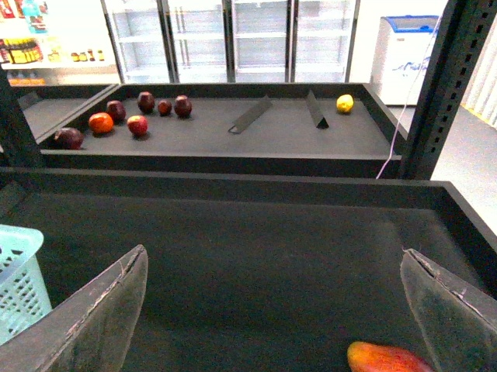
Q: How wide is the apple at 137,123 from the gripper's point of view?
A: around 2.8 inches
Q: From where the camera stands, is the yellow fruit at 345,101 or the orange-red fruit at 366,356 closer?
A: the orange-red fruit
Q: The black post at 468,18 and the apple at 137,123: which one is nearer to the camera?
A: the black post
